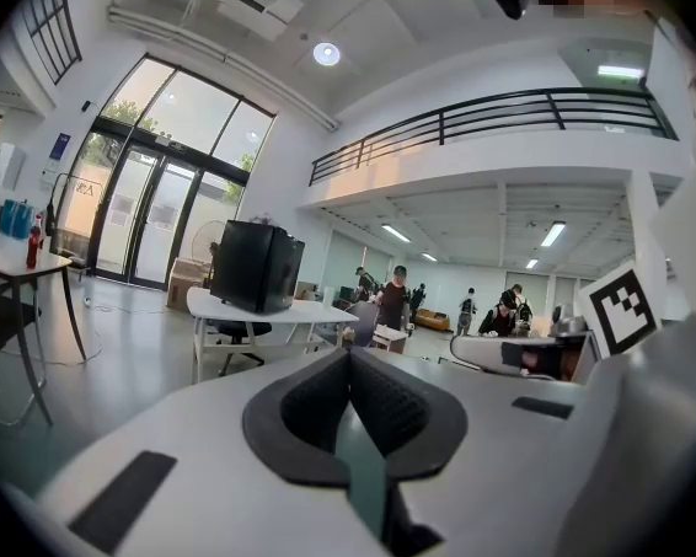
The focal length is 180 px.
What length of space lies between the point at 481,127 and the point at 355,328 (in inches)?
117.67

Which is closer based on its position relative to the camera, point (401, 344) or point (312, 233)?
point (401, 344)

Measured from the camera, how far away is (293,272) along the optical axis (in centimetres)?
123.0

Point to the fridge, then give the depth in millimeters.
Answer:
(257, 266), 941 millimeters

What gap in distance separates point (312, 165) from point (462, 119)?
3539 millimetres

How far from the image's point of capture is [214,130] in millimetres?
2627

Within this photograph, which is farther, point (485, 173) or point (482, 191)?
point (482, 191)

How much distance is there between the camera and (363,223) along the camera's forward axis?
198.19 inches

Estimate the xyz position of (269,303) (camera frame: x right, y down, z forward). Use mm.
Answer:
(-437, 143, 997)

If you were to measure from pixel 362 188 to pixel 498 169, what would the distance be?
187.1 centimetres

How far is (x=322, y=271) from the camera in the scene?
498.8 cm

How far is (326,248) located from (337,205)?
1.24m

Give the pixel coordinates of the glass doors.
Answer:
[140, 214]

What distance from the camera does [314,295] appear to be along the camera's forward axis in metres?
4.34

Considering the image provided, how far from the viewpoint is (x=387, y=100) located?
9.219ft

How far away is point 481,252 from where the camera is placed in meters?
4.93

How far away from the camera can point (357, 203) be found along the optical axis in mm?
3802

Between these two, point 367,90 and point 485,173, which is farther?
point 367,90

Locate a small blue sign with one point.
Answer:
(59, 145)

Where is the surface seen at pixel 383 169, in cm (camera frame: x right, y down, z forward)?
(52.0, -160.3, 241.1)
